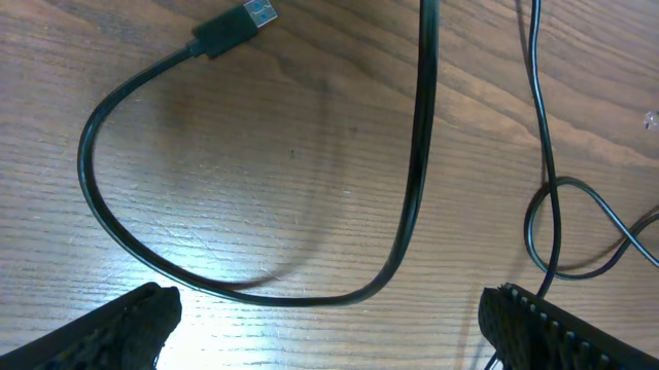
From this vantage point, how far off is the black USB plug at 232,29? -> About 15.8 cm from the camera.
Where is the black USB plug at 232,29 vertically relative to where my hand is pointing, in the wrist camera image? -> Just 6.9 cm up.
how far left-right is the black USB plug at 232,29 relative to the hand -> Around 4.7 cm to the left.
